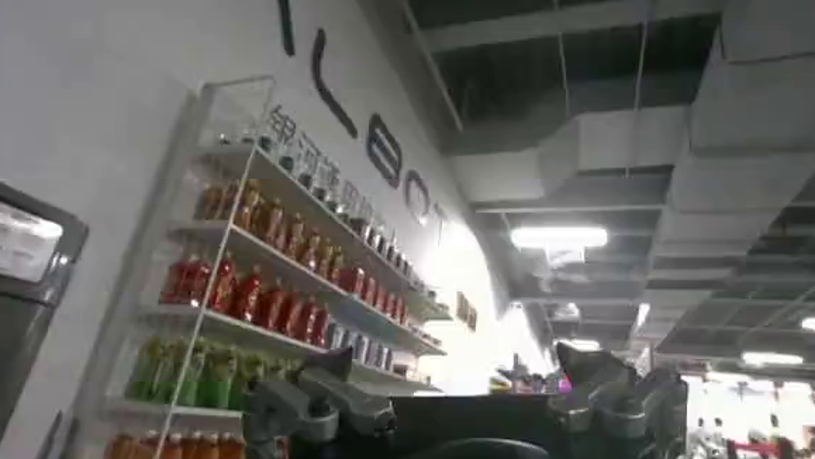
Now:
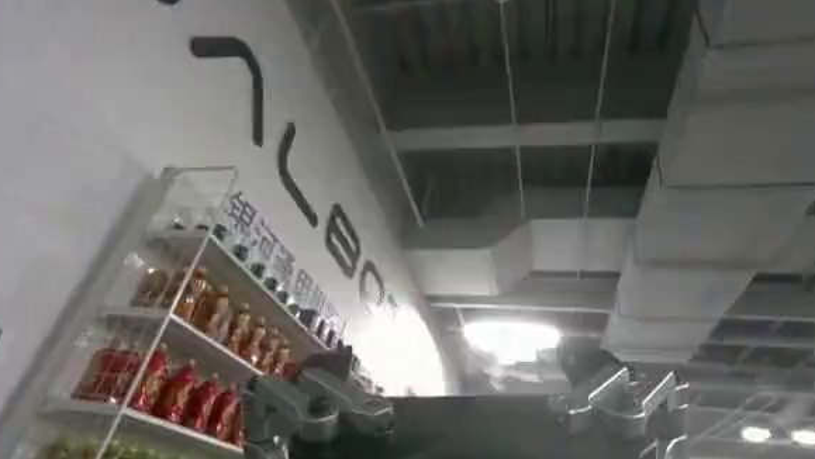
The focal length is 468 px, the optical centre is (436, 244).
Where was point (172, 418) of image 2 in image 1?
[246, 318]
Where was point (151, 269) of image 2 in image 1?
[206, 185]
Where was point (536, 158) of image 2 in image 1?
[581, 45]
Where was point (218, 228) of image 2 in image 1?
[263, 141]
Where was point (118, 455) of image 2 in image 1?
[206, 350]
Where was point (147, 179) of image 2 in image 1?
[189, 97]
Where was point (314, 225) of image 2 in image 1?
[354, 136]
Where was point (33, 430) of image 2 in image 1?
[132, 331]
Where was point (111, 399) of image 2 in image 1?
[192, 301]
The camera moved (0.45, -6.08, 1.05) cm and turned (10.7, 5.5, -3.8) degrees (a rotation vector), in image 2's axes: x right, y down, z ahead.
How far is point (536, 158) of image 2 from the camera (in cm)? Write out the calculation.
Match in image 1: (581, 45)
Lens distortion: small
Without the rotation = (581, 45) rotated by (-10.7, -5.5, 3.8) degrees = (535, 153)
Shift in y = 153 - 158 = -5 px, too small to triangulate
Depth by eye ≈ 488.1 cm
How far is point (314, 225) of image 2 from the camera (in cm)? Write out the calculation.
Match in image 1: (354, 136)
Lens distortion: small
Without the rotation = (354, 136) rotated by (-10.7, -5.5, 3.8) degrees = (314, 217)
Shift in y = 217 - 225 = -8 px, too small to triangulate
Depth by eye ≈ 340.0 cm
